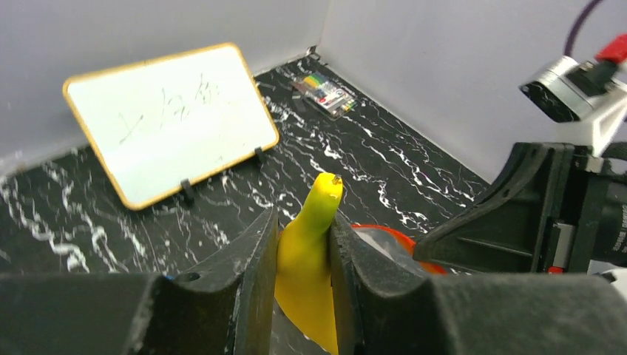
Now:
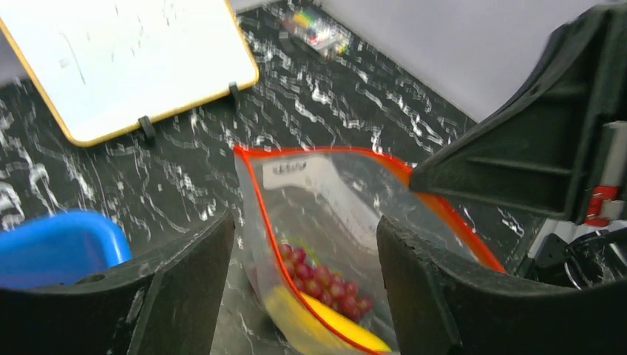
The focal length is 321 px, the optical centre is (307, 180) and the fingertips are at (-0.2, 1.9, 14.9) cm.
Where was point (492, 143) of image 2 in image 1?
[476, 228]
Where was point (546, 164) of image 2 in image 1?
[515, 246]
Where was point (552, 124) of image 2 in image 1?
[518, 218]
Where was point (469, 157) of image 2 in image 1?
[459, 236]
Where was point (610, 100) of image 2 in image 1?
[556, 208]
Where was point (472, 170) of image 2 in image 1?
[461, 246]
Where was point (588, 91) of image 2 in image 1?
[542, 200]
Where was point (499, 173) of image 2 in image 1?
[481, 250]
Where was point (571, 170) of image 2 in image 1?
[532, 254]
